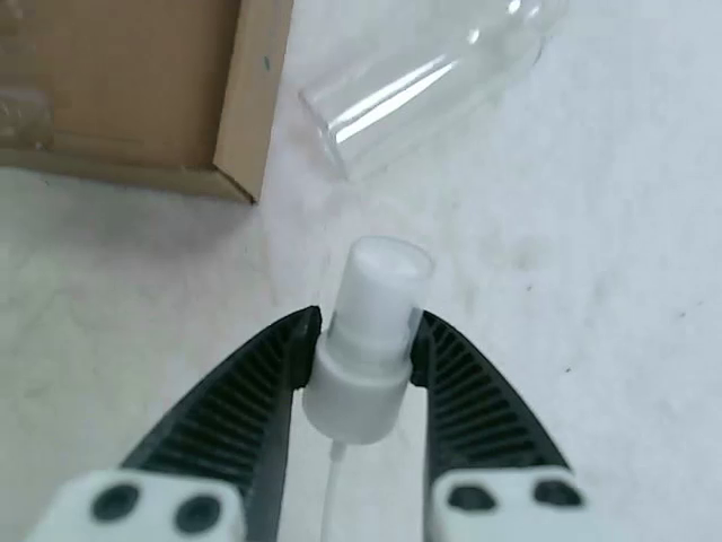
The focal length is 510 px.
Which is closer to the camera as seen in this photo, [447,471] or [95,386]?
[447,471]

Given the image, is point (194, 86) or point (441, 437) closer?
point (441, 437)

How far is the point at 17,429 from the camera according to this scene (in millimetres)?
213

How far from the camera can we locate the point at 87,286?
0.718ft

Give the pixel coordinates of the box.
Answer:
(253, 102)

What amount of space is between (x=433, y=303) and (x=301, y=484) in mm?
95

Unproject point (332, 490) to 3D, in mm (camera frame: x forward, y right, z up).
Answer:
(214, -16, -92)

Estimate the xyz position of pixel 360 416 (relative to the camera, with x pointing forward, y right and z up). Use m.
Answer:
(0.128, -0.002, -0.036)

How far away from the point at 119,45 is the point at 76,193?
67 mm

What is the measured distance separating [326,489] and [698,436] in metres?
0.157

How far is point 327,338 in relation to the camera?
5.13 inches

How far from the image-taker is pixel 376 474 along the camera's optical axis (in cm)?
21.5

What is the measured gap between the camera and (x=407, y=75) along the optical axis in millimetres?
226

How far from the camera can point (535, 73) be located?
22.6 centimetres

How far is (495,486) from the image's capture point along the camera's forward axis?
0.259ft

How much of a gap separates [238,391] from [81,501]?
35 mm

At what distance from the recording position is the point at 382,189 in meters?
0.223
